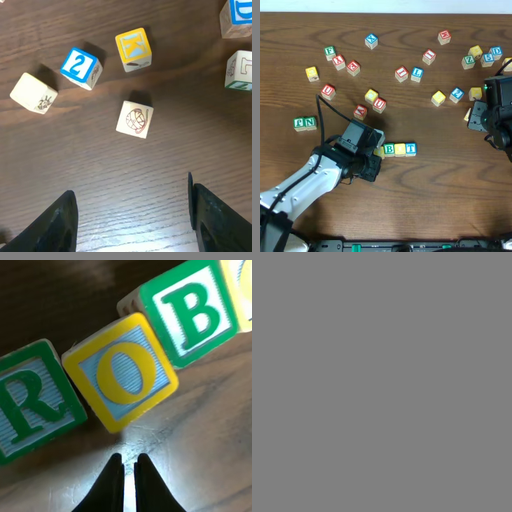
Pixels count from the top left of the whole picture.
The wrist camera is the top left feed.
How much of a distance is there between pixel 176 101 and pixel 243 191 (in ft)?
0.384

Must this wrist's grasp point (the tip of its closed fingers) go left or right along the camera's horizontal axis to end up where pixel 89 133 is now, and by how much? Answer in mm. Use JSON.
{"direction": "left", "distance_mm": 41}

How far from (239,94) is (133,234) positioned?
0.616 feet

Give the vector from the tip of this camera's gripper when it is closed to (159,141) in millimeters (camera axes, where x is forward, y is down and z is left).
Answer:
(151, -17, -35)

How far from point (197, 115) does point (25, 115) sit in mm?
193

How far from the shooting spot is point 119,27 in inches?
10.23

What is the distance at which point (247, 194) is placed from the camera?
234mm

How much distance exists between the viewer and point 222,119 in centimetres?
24.3

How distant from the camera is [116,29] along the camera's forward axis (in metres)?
0.260

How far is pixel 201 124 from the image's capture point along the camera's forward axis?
0.800 feet

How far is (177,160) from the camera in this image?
243 mm

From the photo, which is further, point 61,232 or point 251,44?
point 251,44

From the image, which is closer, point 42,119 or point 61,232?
point 61,232

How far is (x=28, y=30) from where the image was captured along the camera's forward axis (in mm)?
268

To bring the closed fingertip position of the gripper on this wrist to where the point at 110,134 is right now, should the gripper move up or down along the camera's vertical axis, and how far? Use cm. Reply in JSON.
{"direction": "up", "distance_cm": 2.5}

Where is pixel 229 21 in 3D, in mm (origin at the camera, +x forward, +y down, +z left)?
(226, -105, -104)

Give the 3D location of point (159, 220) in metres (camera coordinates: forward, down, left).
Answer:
(0.238, 0.100, -0.035)

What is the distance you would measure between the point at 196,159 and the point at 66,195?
0.183 m

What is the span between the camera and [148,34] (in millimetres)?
257

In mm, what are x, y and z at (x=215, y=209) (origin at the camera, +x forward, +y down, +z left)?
(74, 27, -29)

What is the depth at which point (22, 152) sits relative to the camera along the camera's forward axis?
0.256 meters

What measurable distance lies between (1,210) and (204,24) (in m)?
0.307

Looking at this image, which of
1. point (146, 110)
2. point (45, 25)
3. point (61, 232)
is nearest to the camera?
point (61, 232)

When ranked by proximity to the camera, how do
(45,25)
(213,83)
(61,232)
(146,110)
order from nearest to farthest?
(61,232) → (146,110) → (213,83) → (45,25)

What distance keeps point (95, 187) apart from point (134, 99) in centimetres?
10.6

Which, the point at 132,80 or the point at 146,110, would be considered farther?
the point at 132,80

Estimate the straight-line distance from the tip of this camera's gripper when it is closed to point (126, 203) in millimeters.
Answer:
155
